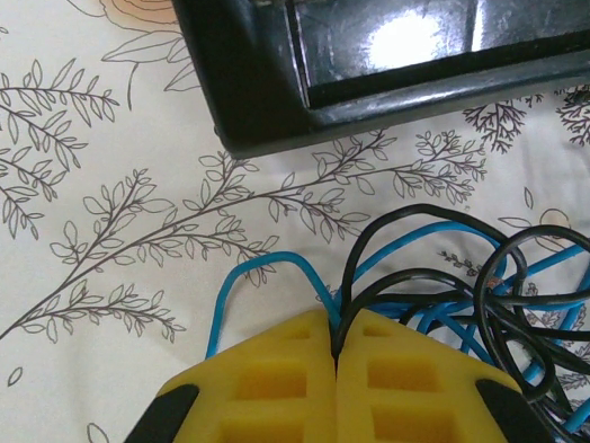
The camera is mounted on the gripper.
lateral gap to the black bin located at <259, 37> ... 11 millimetres left
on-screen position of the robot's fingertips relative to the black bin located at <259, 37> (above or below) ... below
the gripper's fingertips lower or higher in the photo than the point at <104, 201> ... lower
